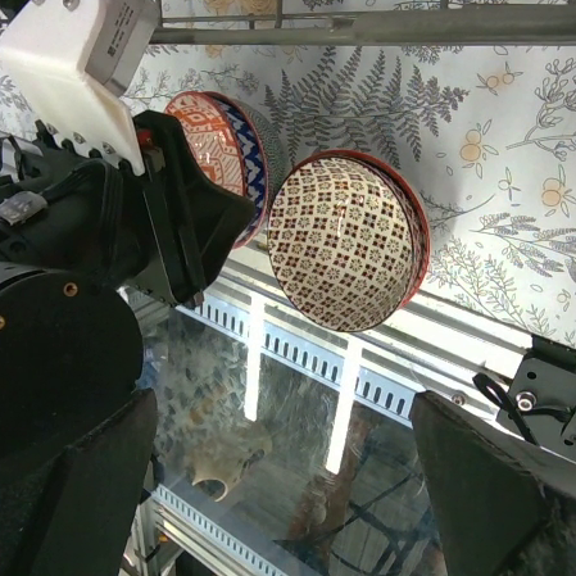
[INFO] the brown-flowered bowl at column 339, row 235 distance to camera: 12.6in
[INFO] the brown-flowered bowl at column 339, row 235 offset left or right: Right: 1.4in
